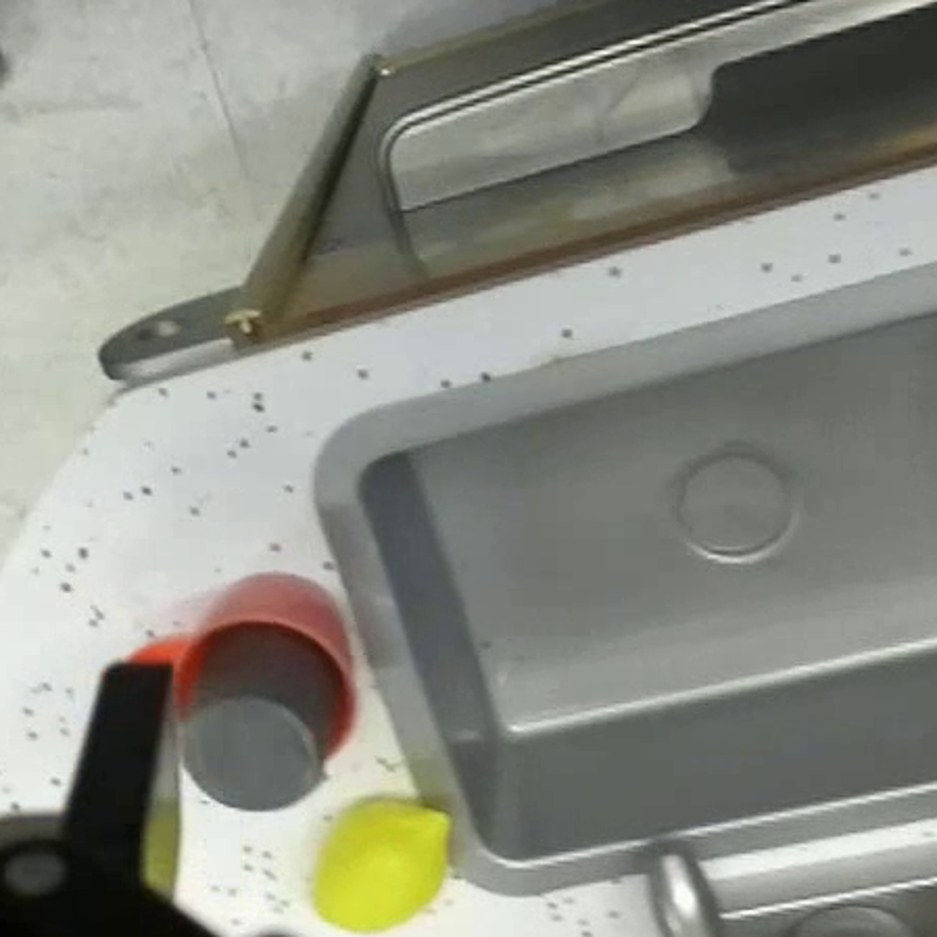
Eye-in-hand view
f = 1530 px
Question: Which edge should a side-to-side scan start from, right or left, if the drain is meant to come ahead of the lemon?
Answer: Right.

Question: Which half of the photo should I crop off to remove the drain, right or left?
Answer: Right.

Question: If the screen darkens row by row starting at the bottom, which of the lemon or the drain goes dark first?
Answer: The lemon.

